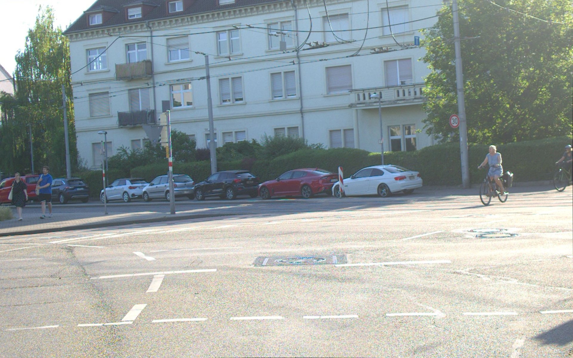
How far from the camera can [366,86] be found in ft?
228

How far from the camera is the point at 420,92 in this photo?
65798mm

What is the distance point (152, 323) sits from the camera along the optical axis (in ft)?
30.6

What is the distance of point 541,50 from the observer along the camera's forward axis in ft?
159

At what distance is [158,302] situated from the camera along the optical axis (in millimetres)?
10785

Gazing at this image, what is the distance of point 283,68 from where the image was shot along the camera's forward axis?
72.8 meters

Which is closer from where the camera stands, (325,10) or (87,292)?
(87,292)

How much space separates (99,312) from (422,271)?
428 cm

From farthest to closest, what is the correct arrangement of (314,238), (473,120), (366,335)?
1. (473,120)
2. (314,238)
3. (366,335)

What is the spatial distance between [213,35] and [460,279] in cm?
6526

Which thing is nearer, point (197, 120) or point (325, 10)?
point (325, 10)

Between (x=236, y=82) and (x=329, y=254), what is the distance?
60741 mm

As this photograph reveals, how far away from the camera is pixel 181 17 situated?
7650cm

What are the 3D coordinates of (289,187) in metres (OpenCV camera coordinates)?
(0.24, 0.58, 50.11)

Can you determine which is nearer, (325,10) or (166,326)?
(166,326)

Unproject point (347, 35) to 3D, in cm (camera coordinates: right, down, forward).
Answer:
(433, -955, 7034)

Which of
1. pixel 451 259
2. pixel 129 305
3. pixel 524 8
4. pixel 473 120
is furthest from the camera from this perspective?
pixel 524 8

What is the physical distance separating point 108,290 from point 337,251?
4362 millimetres

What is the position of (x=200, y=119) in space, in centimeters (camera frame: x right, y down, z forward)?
(-624, -415, 7644)

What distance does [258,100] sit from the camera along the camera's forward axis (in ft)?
243

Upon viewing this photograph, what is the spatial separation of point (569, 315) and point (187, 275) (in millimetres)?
5180

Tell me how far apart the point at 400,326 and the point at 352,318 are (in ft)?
2.11

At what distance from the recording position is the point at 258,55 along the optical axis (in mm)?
73725
